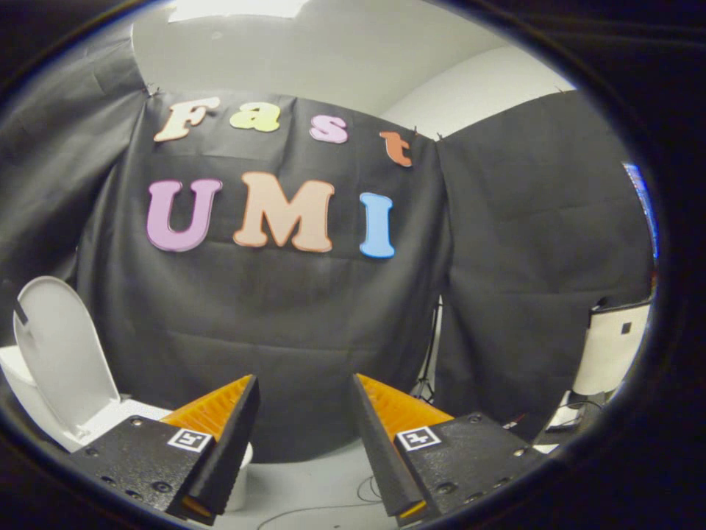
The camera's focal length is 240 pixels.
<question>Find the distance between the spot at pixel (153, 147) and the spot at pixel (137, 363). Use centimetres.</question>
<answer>about 97.5cm</answer>
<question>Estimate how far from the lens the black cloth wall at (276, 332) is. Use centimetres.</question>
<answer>about 68.6cm</answer>
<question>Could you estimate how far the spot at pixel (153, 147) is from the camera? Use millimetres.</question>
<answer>about 593mm</answer>
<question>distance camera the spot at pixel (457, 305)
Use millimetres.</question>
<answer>about 938mm</answer>
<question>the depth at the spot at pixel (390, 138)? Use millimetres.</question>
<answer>about 1087mm</answer>
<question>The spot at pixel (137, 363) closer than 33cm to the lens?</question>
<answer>nope</answer>
